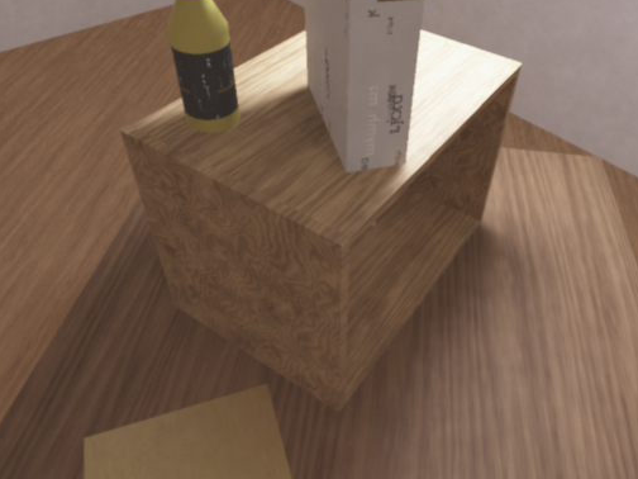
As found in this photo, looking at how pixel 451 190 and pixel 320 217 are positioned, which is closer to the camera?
pixel 320 217

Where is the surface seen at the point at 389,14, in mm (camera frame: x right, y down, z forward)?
(56, -178, 426)

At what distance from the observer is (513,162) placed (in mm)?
999

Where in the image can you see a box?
(361, 37)

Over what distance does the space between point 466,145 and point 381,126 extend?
34.4 cm

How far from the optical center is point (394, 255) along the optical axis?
2.715 feet

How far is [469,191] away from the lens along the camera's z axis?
0.85 metres

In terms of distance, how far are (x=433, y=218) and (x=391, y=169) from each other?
365mm

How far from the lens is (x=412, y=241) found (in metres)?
0.85

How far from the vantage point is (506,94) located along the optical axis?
712 mm

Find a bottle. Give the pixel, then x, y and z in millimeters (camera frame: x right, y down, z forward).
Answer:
(201, 56), at (-107, -170, 521)

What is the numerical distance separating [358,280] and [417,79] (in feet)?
0.97

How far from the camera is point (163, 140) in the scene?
0.57m

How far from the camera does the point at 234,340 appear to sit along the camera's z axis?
733mm

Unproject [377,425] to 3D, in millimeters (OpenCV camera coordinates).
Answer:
(71, 217, 658)

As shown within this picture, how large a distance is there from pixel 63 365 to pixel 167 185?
0.29 m

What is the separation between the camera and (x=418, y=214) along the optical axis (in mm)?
888
